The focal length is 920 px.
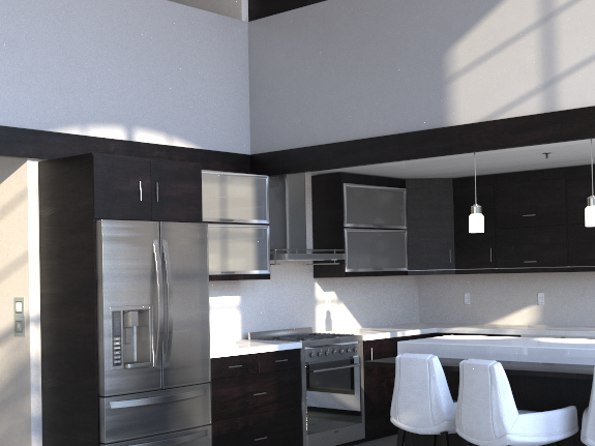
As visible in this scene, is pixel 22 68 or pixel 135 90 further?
pixel 135 90

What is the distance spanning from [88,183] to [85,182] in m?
0.03

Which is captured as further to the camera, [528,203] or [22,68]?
[528,203]

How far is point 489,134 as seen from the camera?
237 inches

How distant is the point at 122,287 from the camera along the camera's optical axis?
19.1ft

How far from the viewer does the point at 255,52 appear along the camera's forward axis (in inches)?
300

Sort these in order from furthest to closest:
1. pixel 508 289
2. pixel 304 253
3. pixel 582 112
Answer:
pixel 508 289, pixel 304 253, pixel 582 112

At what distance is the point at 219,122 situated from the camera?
7401mm

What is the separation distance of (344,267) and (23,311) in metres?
2.81

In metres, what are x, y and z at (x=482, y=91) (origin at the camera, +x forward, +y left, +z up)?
(6.10, -1.24, 0.88)

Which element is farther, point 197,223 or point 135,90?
point 135,90

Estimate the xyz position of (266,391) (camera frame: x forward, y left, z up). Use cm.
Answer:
(670, 23, -123)

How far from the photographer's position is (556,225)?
7864 millimetres

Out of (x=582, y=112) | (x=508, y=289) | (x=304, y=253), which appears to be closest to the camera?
(x=582, y=112)

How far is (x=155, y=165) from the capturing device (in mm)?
6142

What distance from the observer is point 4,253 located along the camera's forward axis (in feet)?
20.8

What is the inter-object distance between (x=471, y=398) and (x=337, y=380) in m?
2.71

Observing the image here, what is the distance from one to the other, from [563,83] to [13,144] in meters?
3.53

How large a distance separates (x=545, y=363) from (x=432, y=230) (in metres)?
3.61

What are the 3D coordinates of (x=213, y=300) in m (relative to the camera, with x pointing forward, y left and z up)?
(7.26, 0.66, -0.61)

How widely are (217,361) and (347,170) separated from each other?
226 cm

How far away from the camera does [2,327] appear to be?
6.34 m

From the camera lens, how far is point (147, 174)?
240 inches
